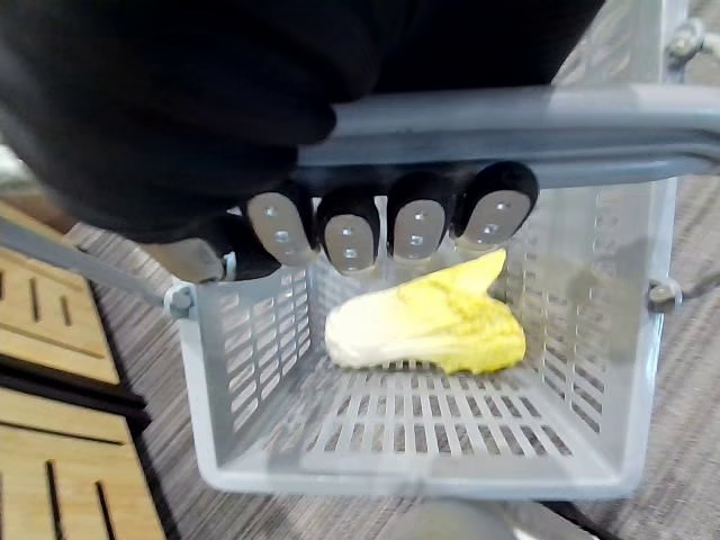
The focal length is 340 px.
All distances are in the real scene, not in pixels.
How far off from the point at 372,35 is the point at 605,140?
5.0 centimetres

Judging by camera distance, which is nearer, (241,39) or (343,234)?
(241,39)

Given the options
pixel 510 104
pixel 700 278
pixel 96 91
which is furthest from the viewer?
pixel 700 278

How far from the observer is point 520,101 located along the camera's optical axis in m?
0.07

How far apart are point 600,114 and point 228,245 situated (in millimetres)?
84

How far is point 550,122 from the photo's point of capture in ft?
0.22

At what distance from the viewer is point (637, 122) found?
0.06 meters

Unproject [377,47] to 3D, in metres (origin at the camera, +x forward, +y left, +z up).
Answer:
(0.055, -0.004, 0.038)

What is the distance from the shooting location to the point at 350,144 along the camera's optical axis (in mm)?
76

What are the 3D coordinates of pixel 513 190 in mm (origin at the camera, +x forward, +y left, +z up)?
(75, -36, 20)

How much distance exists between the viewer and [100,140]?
4.9 cm

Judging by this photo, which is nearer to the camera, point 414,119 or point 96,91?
point 96,91

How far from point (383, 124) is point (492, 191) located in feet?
0.09

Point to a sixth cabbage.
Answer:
[433,326]

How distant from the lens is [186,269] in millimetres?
88

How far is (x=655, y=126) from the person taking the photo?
0.06 metres

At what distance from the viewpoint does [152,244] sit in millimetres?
77

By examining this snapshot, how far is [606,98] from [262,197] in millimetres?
72
